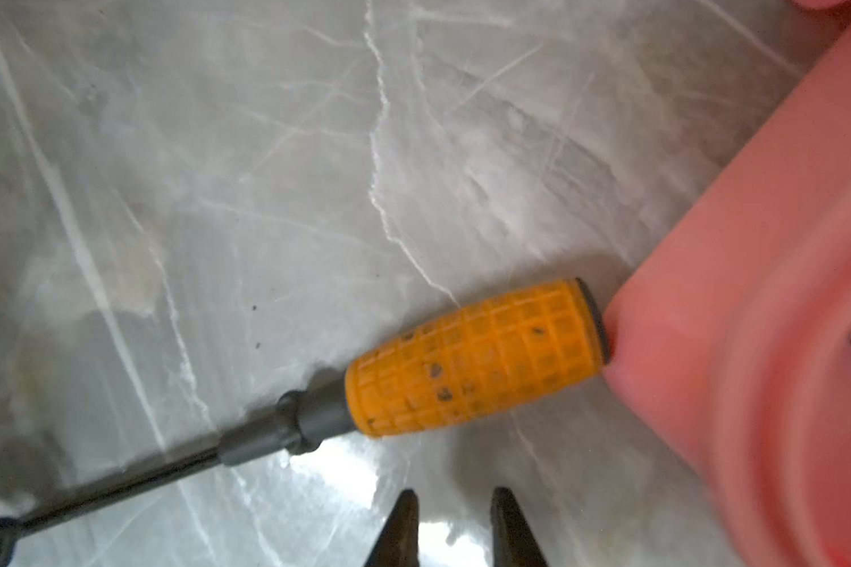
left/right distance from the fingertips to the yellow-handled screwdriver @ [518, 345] Right 1.6 cm
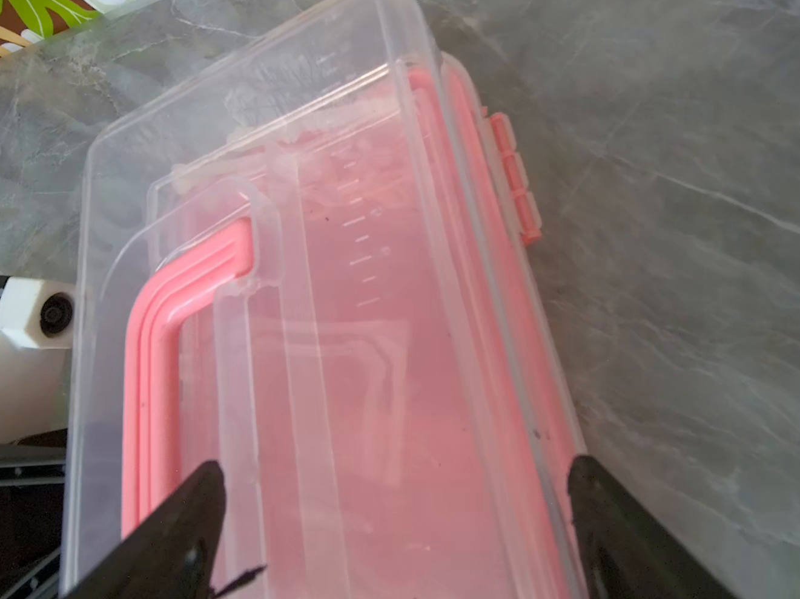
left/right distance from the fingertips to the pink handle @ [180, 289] Left 6.5 cm
